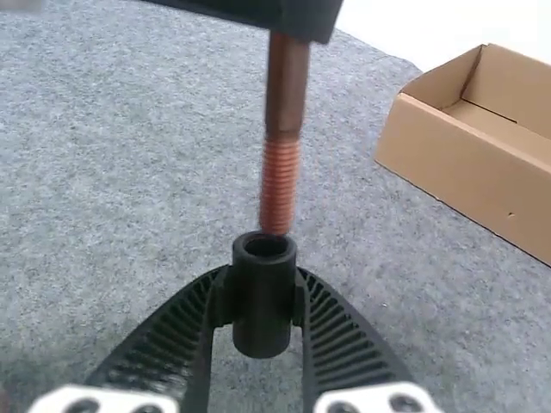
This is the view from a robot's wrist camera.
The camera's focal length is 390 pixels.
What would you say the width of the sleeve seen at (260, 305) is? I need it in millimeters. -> 23mm.
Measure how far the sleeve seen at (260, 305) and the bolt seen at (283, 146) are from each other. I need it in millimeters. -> 48mm.
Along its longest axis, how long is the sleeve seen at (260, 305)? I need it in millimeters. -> 42mm.
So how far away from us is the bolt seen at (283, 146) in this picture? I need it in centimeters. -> 10.4cm.
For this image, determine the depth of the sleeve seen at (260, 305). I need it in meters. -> 0.118m.
